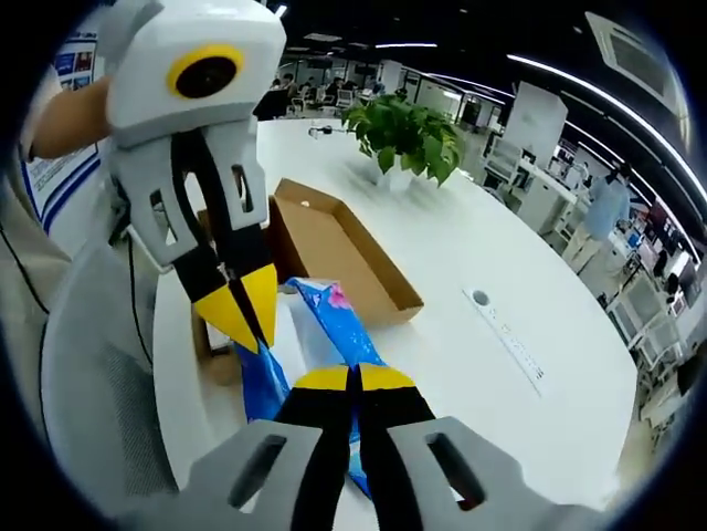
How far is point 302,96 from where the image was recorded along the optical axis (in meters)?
4.738

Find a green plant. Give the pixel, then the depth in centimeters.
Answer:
(408, 133), 53.6 centimeters

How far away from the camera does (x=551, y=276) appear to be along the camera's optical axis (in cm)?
53.5

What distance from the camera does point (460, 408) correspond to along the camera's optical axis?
0.856ft

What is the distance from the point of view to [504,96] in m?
3.626

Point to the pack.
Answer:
(333, 321)

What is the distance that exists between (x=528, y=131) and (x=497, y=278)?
5.359 m

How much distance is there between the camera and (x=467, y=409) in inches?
10.21

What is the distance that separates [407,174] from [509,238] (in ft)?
1.304

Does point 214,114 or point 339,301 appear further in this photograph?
point 339,301

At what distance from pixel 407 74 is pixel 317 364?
747.0 centimetres

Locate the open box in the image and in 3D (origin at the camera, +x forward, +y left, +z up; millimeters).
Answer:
[333, 249], at (390, 36, 19)

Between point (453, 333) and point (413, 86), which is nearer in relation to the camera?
point (453, 333)

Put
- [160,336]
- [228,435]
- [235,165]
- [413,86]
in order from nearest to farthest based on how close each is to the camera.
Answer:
[235,165]
[228,435]
[160,336]
[413,86]

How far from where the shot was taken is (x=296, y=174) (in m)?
0.700

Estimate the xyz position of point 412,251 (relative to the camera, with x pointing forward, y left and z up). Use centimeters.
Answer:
(49.9, -12.7, 2.0)

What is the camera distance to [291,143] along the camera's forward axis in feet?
3.152

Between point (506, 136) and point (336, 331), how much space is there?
231.08 inches

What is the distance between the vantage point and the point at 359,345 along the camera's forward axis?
0.141m

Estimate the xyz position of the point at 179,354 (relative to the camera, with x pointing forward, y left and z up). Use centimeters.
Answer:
(24.9, 25.7, -13.7)
